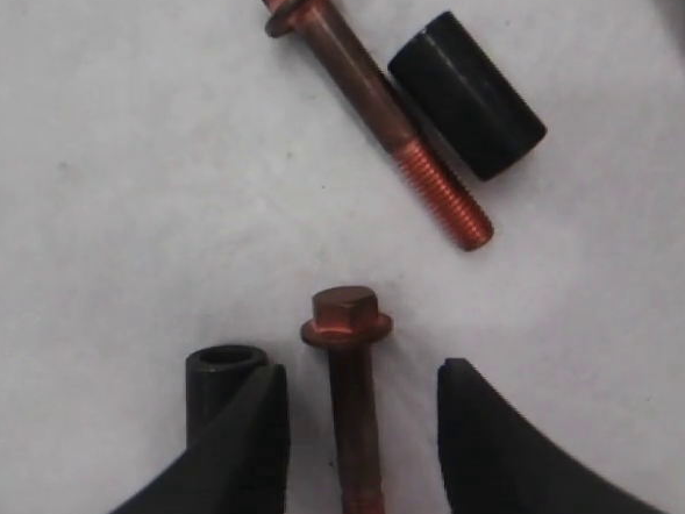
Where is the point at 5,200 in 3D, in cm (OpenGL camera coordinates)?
(-7.7, 1.3, -13.4)

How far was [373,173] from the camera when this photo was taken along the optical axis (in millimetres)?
133

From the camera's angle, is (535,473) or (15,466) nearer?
(535,473)

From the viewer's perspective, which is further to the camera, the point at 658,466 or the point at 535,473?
the point at 658,466

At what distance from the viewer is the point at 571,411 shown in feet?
0.461

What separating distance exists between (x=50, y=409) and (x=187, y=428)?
37 millimetres

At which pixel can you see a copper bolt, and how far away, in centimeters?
(352,428), 12.9 centimeters

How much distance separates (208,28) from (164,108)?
0.82 inches

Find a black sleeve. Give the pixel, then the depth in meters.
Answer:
(219,376), 0.124 meters

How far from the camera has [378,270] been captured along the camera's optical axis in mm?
136

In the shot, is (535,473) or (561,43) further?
(561,43)

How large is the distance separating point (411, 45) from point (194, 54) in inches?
1.95

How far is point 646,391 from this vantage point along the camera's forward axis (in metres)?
0.140

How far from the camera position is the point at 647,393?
0.140m

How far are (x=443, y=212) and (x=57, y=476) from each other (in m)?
0.111

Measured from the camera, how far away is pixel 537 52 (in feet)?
0.425

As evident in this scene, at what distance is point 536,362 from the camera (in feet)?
0.457

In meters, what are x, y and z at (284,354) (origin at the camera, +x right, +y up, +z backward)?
(-0.014, -0.023, -0.139)

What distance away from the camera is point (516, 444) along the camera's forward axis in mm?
84
